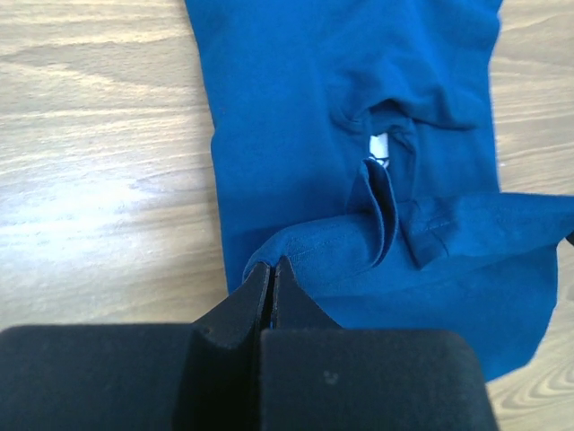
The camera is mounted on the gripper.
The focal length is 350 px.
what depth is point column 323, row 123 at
Depth: 20.8 centimeters.

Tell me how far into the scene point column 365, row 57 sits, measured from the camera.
About 21.1 centimeters.

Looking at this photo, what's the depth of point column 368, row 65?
20.8 centimeters or so.

